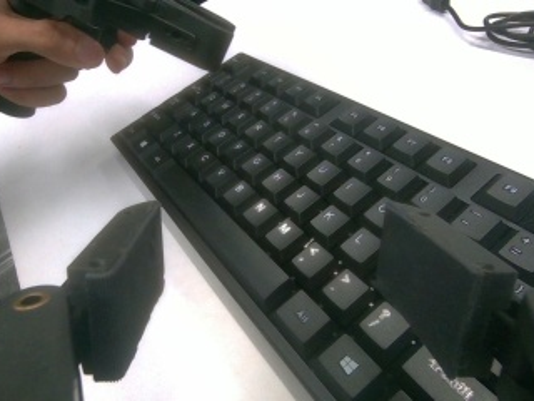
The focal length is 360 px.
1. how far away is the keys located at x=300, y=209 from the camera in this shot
174 mm
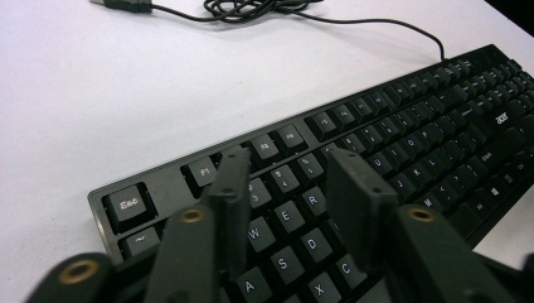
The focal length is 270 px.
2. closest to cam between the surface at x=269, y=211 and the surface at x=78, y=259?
the surface at x=78, y=259
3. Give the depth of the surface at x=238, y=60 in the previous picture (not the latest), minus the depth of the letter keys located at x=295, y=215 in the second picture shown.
141 mm
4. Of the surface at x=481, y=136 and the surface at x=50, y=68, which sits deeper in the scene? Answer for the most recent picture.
the surface at x=481, y=136
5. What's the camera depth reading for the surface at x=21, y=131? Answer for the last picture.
149 mm
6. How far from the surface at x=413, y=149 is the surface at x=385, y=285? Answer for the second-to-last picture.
104 mm
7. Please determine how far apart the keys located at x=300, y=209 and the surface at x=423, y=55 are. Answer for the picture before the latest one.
176 mm
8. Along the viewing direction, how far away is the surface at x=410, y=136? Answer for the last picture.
197 mm
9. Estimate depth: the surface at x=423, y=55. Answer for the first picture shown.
272 mm
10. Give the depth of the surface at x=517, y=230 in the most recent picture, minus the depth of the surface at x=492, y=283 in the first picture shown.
138 mm
